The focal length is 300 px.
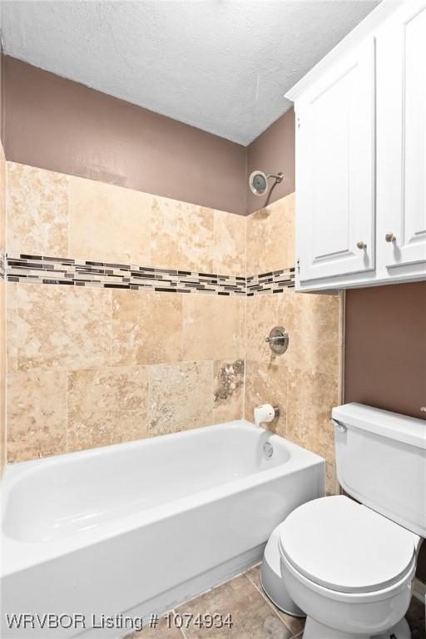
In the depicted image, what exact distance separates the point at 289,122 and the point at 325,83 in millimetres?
656

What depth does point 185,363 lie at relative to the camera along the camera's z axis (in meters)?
2.03

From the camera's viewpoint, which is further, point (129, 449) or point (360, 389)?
point (129, 449)

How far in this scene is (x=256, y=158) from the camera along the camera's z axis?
222 centimetres

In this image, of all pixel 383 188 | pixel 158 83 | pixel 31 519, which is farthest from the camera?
pixel 158 83

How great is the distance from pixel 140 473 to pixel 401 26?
7.67 ft

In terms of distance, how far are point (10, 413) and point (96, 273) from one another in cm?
86

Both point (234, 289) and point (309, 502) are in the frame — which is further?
point (234, 289)

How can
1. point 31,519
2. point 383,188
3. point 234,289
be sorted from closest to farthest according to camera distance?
point 383,188 → point 31,519 → point 234,289

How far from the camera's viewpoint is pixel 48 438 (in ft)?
5.34

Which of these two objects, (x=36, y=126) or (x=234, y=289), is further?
(x=234, y=289)

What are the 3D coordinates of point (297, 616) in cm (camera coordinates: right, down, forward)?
(34, 121, 122)

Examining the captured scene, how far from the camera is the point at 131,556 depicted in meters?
1.09

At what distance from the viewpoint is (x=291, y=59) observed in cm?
156

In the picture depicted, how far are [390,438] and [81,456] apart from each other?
1531 mm

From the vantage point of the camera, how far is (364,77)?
114cm

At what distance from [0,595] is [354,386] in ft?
5.13

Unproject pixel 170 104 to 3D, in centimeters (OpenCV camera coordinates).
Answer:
(-27, -136, 190)

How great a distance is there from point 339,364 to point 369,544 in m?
0.78

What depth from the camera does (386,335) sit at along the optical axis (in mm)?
1383

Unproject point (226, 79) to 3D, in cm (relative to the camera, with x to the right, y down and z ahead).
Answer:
(8, -136, 169)

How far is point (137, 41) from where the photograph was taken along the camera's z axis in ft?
4.82

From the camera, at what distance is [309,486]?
1581mm
